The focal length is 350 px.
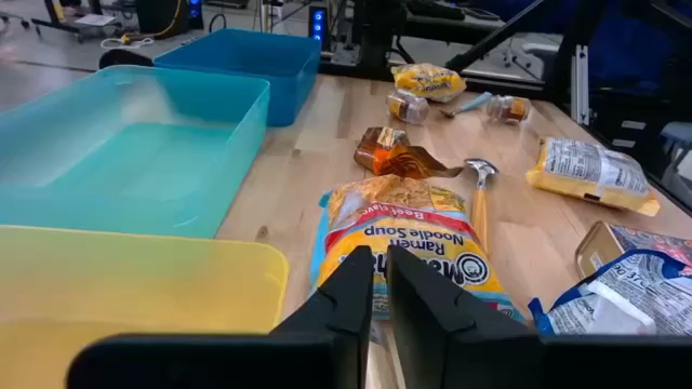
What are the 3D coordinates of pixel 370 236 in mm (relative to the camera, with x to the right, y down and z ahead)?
(14, 25, 228)

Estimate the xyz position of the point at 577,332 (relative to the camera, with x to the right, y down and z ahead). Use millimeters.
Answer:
(138, 81, 210)

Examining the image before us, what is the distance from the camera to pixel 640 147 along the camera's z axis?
0.719m

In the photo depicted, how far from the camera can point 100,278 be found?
19.8 centimetres

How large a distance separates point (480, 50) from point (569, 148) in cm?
33.1

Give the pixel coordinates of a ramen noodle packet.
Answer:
(416, 243)

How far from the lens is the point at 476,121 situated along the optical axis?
0.557m

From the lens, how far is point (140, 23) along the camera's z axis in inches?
157.41

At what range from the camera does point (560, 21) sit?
2.120ft

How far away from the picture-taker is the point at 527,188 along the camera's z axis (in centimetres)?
39.9

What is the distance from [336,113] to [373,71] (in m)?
0.214

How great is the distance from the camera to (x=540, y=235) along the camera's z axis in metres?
0.330

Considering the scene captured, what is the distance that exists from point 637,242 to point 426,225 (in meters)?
0.160

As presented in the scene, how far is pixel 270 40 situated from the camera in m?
0.637

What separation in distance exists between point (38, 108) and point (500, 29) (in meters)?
0.678

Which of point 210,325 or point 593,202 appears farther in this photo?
point 593,202

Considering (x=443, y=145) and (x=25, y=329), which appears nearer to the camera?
(x=25, y=329)

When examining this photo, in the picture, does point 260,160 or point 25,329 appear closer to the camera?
point 25,329
